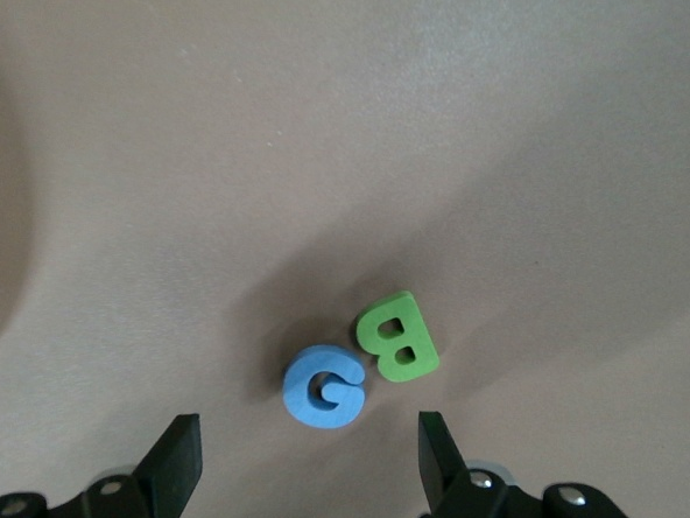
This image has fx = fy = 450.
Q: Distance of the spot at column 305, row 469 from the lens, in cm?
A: about 18.4 cm
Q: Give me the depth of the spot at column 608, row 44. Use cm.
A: about 15.6 cm
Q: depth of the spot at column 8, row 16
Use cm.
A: about 15.4 cm
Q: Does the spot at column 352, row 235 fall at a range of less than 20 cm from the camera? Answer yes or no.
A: yes
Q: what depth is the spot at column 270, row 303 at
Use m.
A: about 0.172 m
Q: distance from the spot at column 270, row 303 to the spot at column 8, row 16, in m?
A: about 0.135 m
